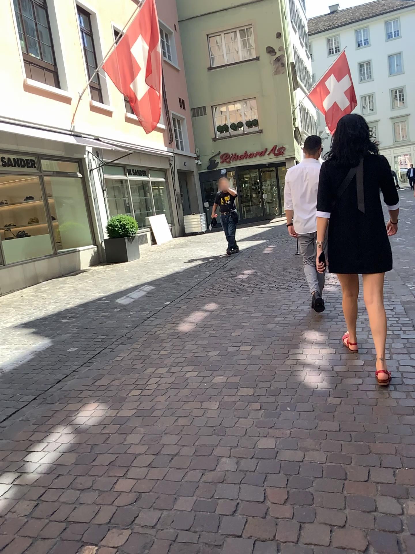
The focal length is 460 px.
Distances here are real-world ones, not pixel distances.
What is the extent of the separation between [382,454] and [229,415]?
0.89 metres

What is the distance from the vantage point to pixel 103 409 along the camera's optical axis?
308 cm

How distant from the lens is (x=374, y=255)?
2949mm

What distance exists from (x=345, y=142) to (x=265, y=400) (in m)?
1.69

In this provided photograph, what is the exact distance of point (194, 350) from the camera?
4031 millimetres

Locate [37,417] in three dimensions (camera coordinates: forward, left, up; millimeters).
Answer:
(3109, 1156, -958)

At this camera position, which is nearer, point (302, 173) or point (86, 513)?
point (86, 513)

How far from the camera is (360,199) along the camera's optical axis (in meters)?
2.95

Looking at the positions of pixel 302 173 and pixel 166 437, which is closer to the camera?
pixel 166 437

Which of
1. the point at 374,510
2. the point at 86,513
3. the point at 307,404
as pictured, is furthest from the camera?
the point at 307,404

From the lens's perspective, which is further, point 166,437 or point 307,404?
point 307,404

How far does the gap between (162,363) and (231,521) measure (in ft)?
6.69

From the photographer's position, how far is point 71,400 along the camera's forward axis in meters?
3.31

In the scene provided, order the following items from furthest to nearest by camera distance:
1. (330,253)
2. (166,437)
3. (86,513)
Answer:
1. (330,253)
2. (166,437)
3. (86,513)

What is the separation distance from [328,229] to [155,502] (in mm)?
1977

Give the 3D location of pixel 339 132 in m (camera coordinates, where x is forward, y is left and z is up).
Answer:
(2.94, -0.84, 0.91)

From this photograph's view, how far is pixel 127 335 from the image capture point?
480 centimetres

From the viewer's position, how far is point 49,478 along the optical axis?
7.68 ft

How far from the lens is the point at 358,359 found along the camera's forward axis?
3.41 meters

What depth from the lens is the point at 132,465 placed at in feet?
7.70

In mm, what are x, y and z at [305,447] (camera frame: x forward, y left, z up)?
(2312, -483, -864)

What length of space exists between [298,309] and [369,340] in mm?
1400

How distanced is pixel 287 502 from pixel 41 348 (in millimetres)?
3461
